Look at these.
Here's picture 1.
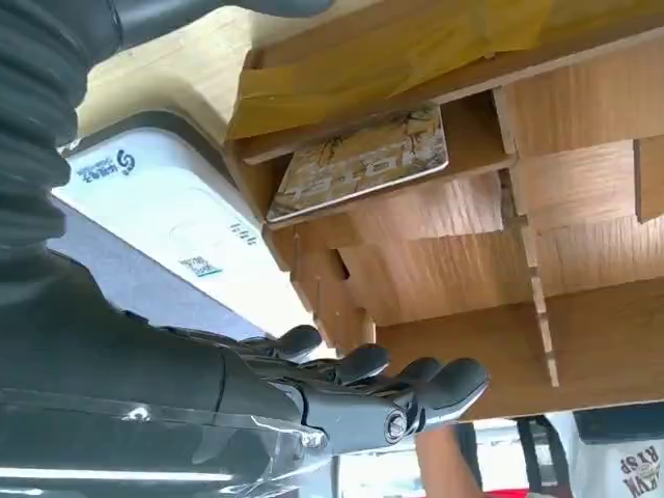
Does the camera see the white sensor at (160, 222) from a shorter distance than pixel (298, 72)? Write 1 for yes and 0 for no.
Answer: 0
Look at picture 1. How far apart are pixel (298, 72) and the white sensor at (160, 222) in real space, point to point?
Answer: 134 millimeters.
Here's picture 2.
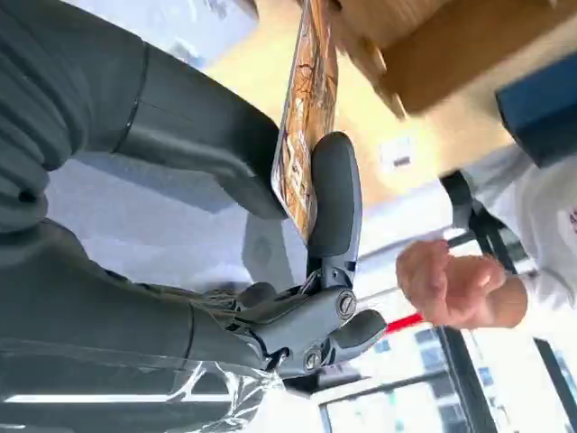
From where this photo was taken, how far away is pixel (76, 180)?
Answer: 1680 millimeters.
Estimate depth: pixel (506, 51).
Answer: 211 millimeters.
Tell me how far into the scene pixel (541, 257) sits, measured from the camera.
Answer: 779 millimeters.
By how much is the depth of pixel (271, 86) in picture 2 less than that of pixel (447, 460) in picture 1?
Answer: 301 millimeters.
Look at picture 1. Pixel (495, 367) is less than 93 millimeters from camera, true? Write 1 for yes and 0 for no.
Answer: 0
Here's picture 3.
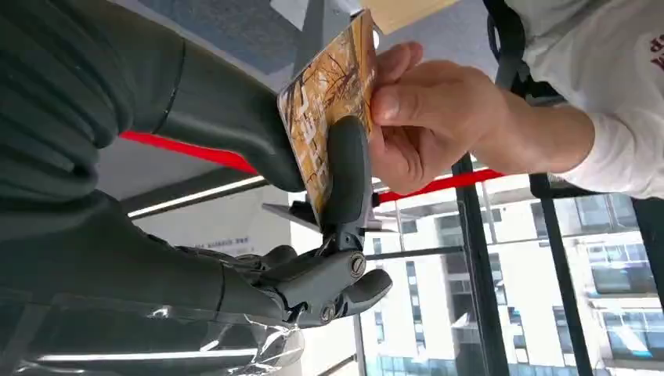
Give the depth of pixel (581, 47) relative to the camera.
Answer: 714 millimeters.
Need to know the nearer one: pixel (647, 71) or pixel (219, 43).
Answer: Pixel (647, 71).
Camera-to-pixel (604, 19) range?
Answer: 671 millimeters.
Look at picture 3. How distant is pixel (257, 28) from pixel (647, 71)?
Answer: 1486 millimeters.
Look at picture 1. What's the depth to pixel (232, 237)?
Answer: 285 millimeters.
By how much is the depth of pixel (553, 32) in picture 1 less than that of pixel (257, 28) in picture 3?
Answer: 1476 millimeters.
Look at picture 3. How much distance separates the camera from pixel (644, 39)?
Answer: 592 millimeters.
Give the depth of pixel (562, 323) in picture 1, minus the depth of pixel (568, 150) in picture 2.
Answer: -157 millimeters.
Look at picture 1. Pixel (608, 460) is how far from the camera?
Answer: 729 millimeters.
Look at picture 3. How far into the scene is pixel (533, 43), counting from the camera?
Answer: 840 millimeters.
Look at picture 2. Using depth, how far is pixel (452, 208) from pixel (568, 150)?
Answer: 739 millimeters.
